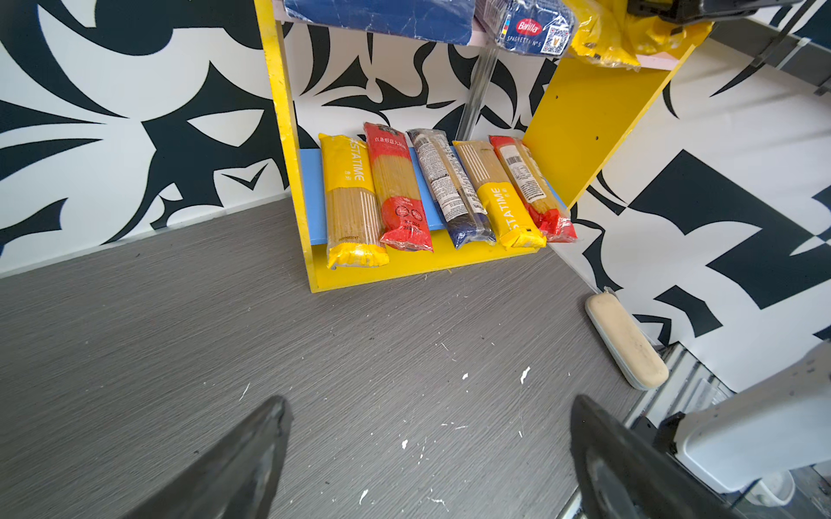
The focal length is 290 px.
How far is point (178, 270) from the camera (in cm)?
49.8
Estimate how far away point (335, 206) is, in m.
0.427
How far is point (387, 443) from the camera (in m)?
0.413
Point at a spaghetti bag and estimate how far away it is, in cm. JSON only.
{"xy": [353, 219], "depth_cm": 41.7}
